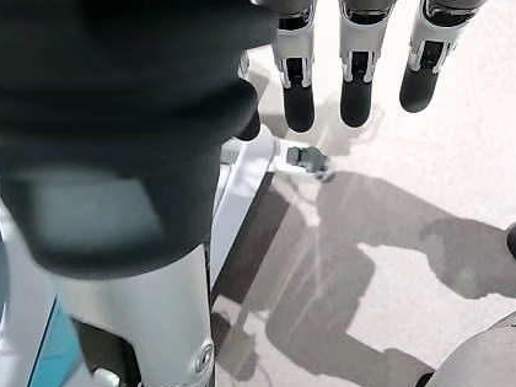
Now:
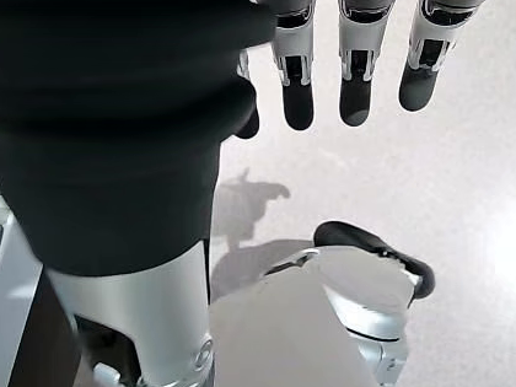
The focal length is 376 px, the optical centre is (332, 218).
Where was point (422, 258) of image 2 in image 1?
out of view
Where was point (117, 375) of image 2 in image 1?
on the gripper
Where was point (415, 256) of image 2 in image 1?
out of view
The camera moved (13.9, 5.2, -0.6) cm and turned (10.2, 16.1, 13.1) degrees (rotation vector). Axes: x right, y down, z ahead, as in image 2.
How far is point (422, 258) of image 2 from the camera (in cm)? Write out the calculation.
Match in image 1: out of view, so can't triangulate
Depth ≈ 63.2 cm
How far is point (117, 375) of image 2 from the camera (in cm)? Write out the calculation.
Match in image 1: it moves with the camera, so can't triangulate
Depth ≈ 7.2 cm
